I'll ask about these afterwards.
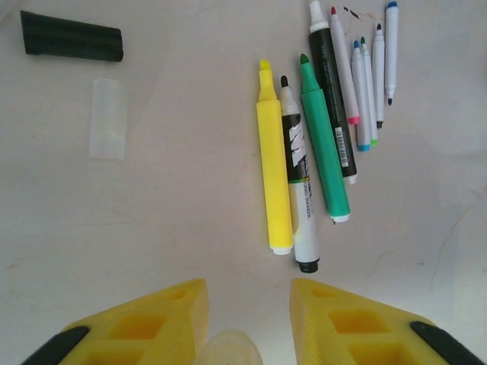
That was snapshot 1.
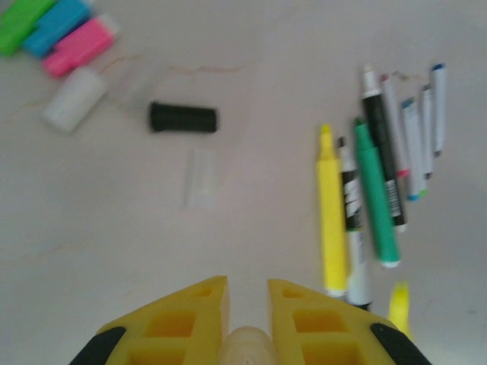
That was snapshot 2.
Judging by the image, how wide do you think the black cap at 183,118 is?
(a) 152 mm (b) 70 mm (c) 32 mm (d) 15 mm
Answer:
(d)
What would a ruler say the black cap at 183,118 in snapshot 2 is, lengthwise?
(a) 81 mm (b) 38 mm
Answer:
(b)
